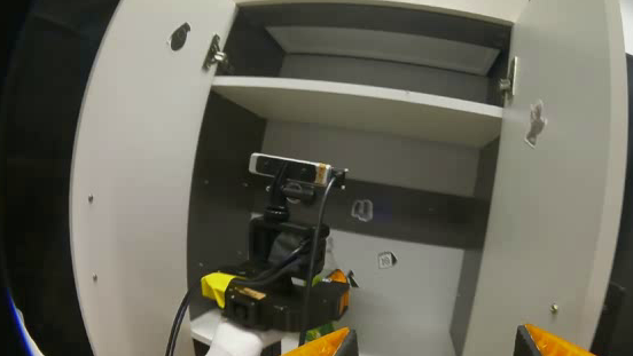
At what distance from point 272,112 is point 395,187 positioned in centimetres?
29.3

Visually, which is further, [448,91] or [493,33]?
[448,91]

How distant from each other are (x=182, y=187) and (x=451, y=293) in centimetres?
54.5

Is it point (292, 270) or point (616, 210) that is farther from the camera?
point (292, 270)

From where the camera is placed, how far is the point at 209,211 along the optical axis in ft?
1.916

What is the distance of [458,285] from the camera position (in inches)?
24.04

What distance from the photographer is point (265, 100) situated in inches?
22.74

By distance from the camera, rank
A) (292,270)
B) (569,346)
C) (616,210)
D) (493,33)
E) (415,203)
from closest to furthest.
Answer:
(569,346) < (616,210) < (292,270) < (493,33) < (415,203)

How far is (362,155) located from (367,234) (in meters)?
0.176

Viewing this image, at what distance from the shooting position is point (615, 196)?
0.139m

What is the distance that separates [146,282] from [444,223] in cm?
54.6

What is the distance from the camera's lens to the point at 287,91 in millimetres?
507

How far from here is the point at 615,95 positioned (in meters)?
0.143

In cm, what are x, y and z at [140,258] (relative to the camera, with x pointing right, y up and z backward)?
(-26.0, -11.0, -41.8)

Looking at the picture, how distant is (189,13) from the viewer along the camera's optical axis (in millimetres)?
427

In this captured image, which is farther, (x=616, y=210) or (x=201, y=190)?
(x=201, y=190)

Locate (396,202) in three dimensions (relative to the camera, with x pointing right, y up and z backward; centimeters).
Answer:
(15.3, -5.2, -65.7)

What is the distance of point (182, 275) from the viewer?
50.8 centimetres

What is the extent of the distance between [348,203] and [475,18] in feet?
1.477

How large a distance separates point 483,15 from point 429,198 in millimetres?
398

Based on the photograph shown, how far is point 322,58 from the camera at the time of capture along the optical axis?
73.9 centimetres

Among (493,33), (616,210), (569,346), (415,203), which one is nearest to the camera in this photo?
(569,346)

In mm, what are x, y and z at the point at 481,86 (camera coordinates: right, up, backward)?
(325, 227, -642)
